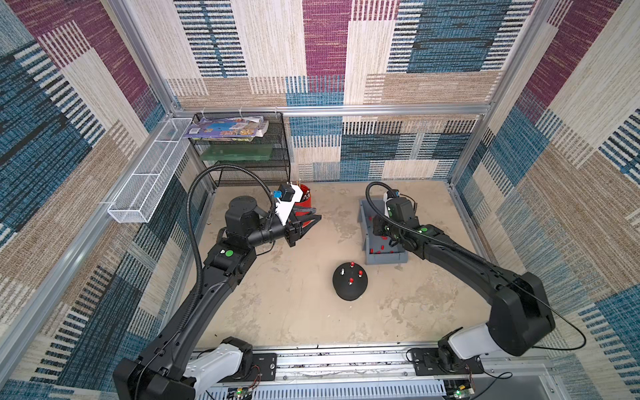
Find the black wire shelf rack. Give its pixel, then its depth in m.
(258, 162), 1.177 m
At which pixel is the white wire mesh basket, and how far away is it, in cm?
(136, 200), 71.8 cm
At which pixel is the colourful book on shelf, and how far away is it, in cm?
(240, 128), 83.6 cm
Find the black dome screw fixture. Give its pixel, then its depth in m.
(350, 279), 0.791 m
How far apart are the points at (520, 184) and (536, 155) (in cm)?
11.0
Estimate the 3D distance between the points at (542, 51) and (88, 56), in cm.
124.6
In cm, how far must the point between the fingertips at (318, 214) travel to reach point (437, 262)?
30.5
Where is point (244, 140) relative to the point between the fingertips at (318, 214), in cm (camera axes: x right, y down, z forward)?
-23.8, -23.3, 14.6
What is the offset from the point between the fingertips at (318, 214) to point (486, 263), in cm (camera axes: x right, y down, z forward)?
33.7, 9.4, -15.2
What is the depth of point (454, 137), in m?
1.085
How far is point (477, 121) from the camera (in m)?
1.025
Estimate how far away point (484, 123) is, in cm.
99.3
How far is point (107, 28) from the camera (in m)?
0.698
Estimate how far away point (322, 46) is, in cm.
79.9
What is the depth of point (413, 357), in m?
0.757
